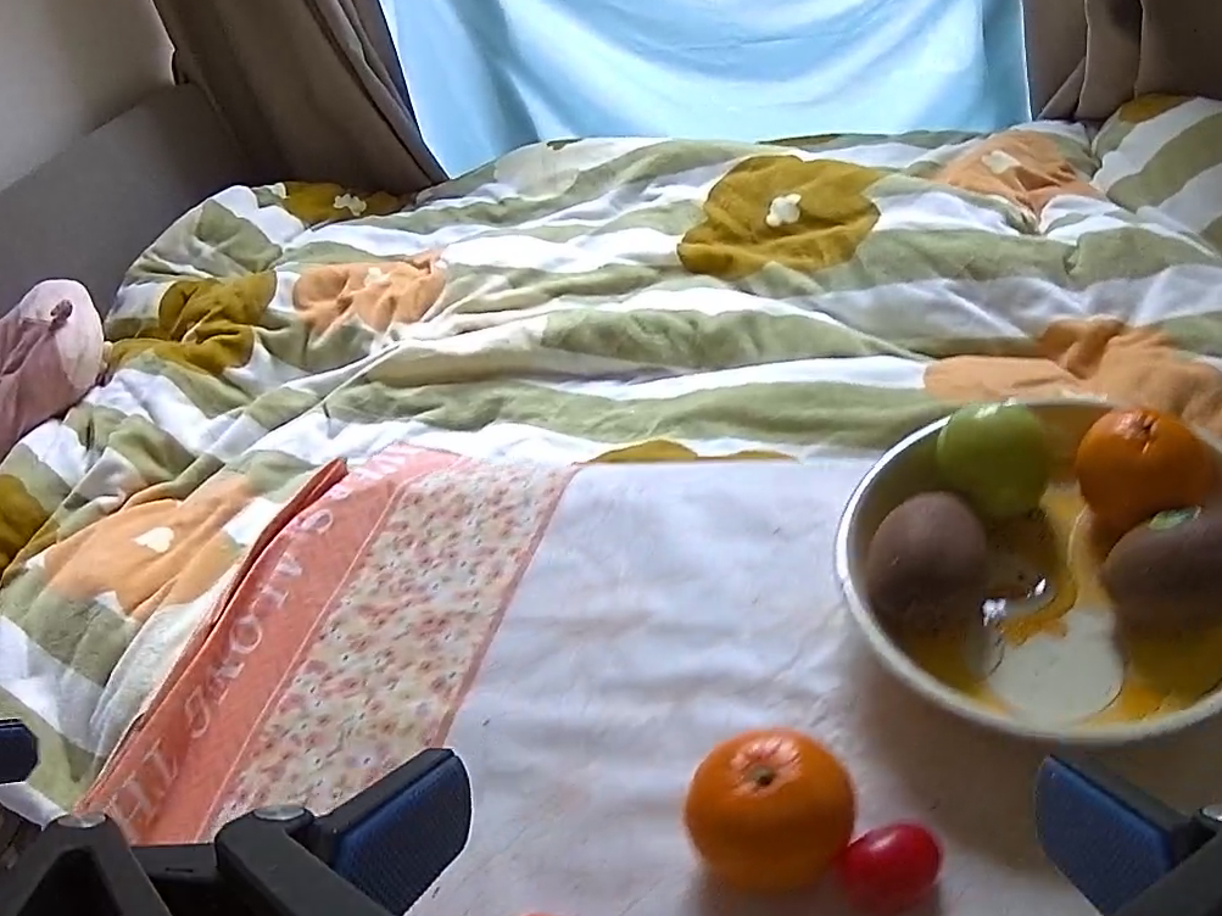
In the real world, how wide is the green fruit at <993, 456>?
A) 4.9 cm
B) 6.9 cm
A

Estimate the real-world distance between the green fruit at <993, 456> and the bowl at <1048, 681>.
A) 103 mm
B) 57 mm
A

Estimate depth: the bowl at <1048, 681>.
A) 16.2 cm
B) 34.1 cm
B

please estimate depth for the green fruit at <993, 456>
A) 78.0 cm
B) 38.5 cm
B

